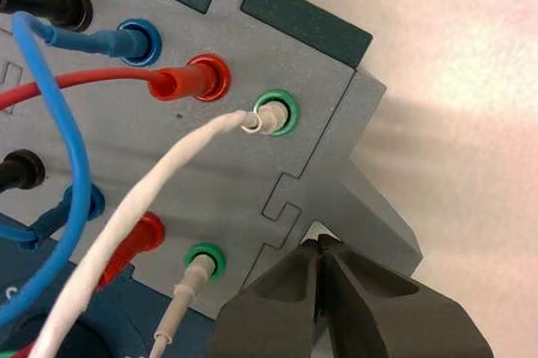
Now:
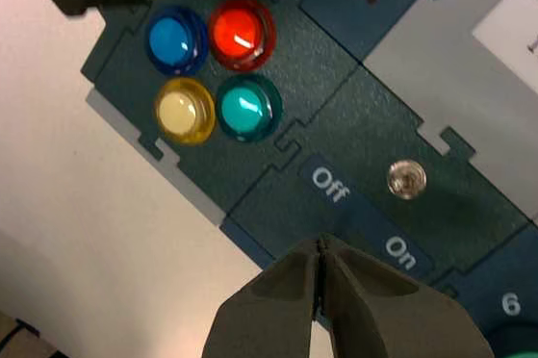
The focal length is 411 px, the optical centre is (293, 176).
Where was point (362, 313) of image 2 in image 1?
on the gripper
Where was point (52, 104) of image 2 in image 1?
out of view
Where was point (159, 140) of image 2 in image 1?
out of view
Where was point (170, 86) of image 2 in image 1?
out of view
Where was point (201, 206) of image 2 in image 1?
out of view
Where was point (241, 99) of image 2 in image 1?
out of view
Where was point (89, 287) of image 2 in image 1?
out of view
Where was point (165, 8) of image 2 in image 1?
out of view
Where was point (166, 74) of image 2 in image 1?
out of view
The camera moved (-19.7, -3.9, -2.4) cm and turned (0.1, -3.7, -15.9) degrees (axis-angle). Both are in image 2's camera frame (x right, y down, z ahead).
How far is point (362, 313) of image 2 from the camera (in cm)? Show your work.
Same point in image 1: it moves with the camera, so can't triangulate
Depth ~ 8.5 cm
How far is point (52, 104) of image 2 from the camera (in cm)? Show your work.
Same point in image 1: out of view, so can't triangulate
Depth ~ 32.1 cm
